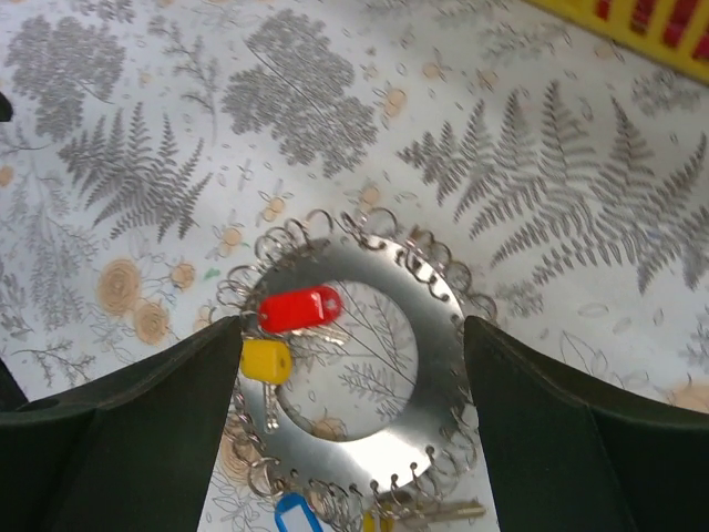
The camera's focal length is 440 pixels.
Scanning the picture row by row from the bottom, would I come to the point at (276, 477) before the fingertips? Yes.
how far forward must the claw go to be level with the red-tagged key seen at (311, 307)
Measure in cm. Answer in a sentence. Along the gripper's pointing direction, the red-tagged key seen at (311, 307) lies ahead of the fingertips by 5.9 cm.
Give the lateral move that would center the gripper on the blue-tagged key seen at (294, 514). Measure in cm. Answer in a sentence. The lateral move that lines the hand up with the blue-tagged key seen at (294, 514) is 3.1 cm to the left.
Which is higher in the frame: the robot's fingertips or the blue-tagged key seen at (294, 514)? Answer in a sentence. The robot's fingertips are higher in the frame.
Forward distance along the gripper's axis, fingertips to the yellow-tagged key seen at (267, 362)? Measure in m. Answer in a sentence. Ignoring sideways offset, the yellow-tagged key seen at (267, 362) is ahead of the fingertips along the tool axis by 0.029 m.
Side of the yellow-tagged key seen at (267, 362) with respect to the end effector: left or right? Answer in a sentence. With respect to the fingers, the yellow-tagged key seen at (267, 362) is located on the left.
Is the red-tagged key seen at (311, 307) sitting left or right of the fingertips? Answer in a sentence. The red-tagged key seen at (311, 307) is positioned to the gripper's left.
